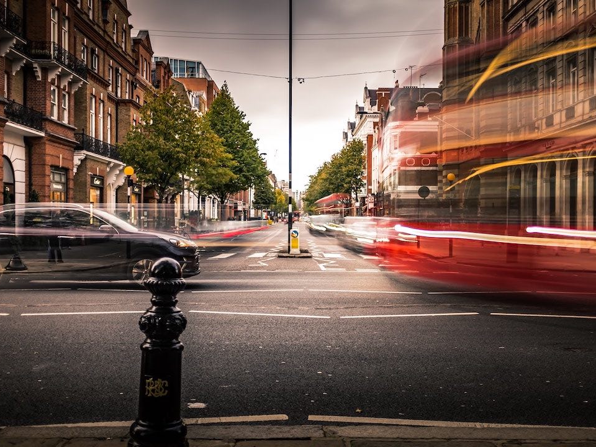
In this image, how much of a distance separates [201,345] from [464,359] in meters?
2.93

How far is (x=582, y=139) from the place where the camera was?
79.5 feet

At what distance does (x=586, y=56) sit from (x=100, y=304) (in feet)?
76.6

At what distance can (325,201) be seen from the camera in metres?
62.0

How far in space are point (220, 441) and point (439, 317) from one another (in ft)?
18.0

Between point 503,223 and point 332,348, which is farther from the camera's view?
point 503,223

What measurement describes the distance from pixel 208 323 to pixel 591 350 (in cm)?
480

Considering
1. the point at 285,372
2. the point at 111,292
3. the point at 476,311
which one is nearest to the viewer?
the point at 285,372

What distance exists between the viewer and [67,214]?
11718 mm

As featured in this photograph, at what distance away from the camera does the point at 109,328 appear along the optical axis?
7175 millimetres

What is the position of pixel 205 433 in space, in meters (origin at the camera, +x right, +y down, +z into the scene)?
(-0.62, 1.40, 3.68)

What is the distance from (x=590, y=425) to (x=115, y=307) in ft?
23.2

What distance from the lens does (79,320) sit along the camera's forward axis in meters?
7.76

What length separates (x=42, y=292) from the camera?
10.7m

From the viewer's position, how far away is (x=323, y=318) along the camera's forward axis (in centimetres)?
815

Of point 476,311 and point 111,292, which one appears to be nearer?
point 476,311

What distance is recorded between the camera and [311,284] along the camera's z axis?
41.4 ft

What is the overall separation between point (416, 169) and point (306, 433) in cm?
1655

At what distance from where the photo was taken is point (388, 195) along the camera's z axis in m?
22.7

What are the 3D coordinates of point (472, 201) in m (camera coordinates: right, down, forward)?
(5.82, -0.73, 18.30)

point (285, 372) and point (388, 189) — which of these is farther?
point (388, 189)

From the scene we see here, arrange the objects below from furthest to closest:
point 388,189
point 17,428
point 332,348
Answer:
point 388,189 → point 332,348 → point 17,428

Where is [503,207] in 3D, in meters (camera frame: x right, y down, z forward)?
(6.58, -0.53, 17.55)
